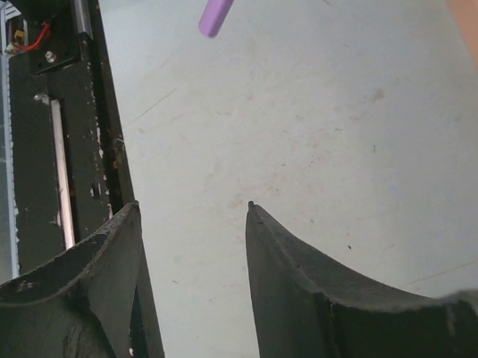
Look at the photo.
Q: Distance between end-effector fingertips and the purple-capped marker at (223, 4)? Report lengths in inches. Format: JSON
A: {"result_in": 4.5}
